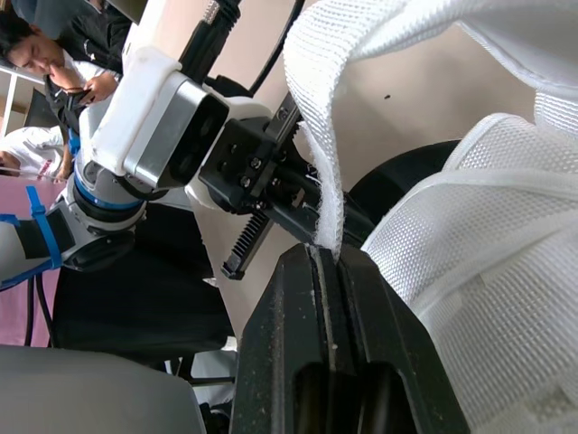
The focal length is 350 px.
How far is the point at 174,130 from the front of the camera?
5.16 inches

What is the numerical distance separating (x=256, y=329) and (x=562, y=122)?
0.116 meters

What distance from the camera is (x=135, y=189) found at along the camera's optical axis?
22.6cm

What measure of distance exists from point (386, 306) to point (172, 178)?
11.0cm

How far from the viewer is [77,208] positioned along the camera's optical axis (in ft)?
0.913

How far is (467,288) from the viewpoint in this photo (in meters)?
0.096

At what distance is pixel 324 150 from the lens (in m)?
0.081

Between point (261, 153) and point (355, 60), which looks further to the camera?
point (261, 153)

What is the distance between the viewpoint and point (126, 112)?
12.8 cm

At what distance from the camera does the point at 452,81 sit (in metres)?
0.174

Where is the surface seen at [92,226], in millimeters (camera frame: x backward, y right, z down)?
(-286, -161, 5)

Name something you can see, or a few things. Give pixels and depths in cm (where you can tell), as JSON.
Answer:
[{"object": "white strap", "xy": [320, 136], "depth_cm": 8.1}, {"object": "person", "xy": [36, 55]}]

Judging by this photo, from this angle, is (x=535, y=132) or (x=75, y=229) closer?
(x=535, y=132)

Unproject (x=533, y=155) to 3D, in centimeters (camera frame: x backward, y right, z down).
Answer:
(-11.1, 7.7, -2.0)

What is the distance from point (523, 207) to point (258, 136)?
0.107 m

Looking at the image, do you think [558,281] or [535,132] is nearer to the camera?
[558,281]

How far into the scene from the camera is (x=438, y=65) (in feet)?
0.595

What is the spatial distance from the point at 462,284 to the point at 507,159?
0.160 ft
